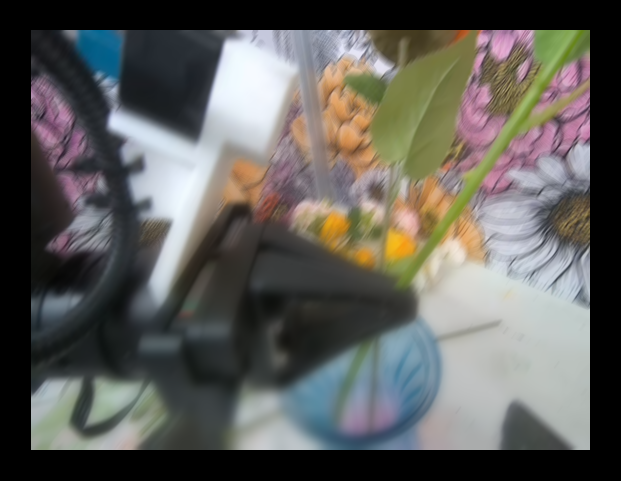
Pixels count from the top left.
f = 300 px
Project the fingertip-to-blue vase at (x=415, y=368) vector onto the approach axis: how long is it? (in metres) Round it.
0.08

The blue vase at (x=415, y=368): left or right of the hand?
right

